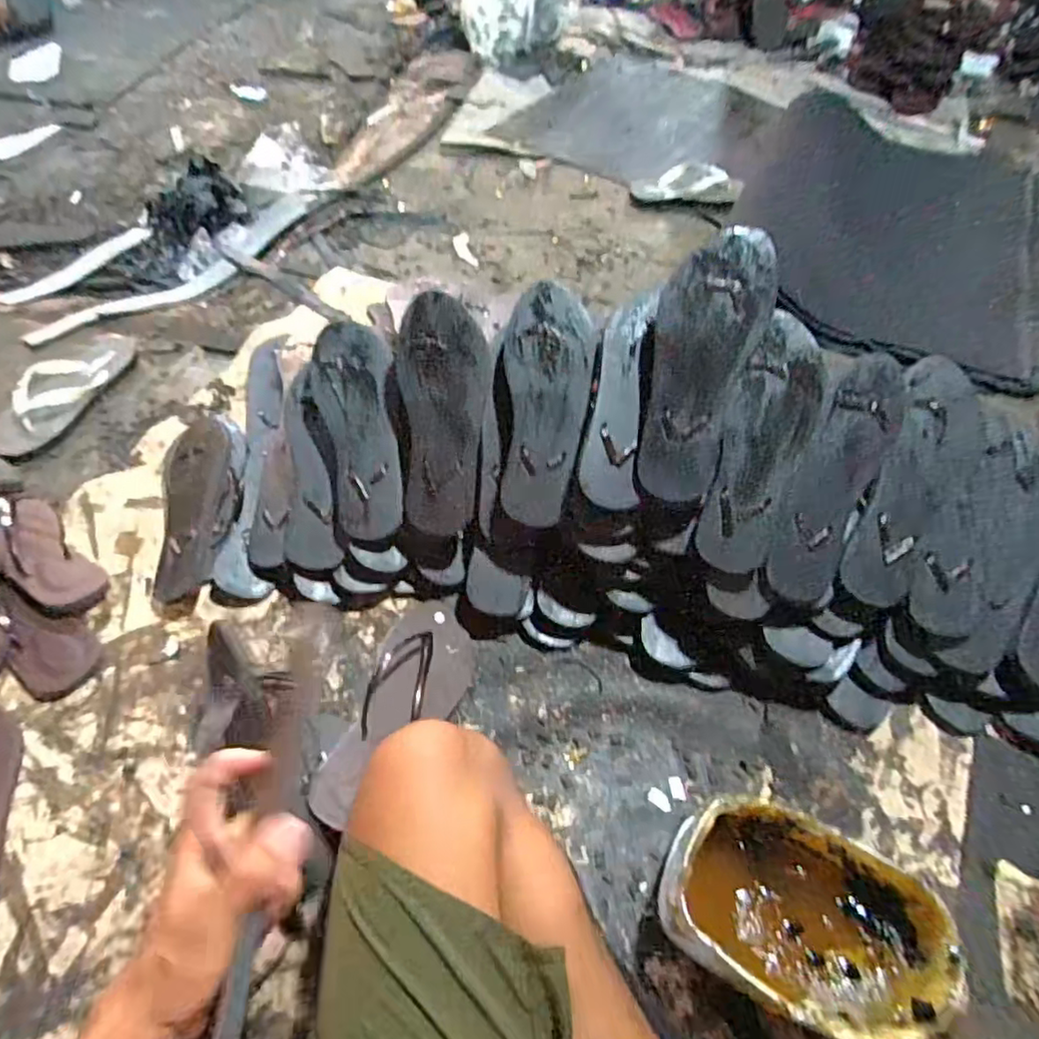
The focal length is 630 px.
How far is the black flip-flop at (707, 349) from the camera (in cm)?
60.1
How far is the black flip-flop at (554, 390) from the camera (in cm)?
65.5
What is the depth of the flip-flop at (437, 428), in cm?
68.5
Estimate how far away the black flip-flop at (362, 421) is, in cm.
72.1
